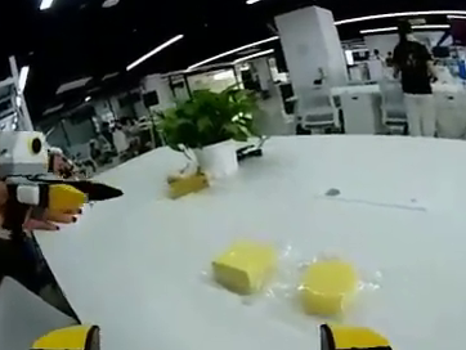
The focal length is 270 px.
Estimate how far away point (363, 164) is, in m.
0.736
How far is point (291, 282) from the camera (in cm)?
40.5
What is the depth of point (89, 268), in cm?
63.1
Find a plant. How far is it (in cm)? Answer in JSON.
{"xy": [211, 117], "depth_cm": 87.1}
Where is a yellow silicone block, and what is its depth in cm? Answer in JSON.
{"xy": [242, 270], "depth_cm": 41.0}
